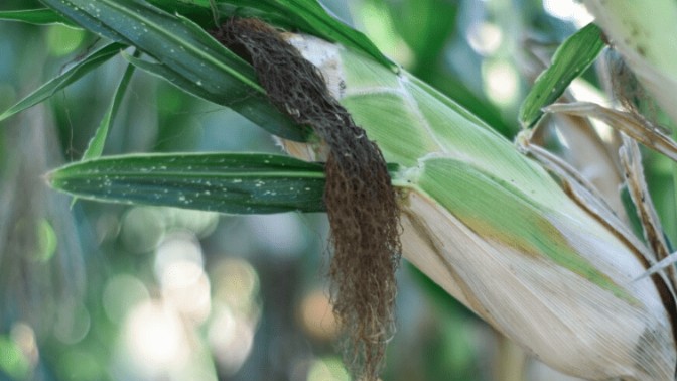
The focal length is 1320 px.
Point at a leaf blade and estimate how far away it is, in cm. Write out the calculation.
Location: (198, 181)
Opposite edges: (49, 177), (323, 185)
Size in the image = √((323 - 49)² + (185 - 177)²) = 274 px
True size ≈ 10.4 cm
Distance = focal length × true size / size in the image = 1320 × 10.4 / 274 = 50.1 cm
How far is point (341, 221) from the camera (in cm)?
51.0
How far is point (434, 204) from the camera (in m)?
0.519
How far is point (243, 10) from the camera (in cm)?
52.7
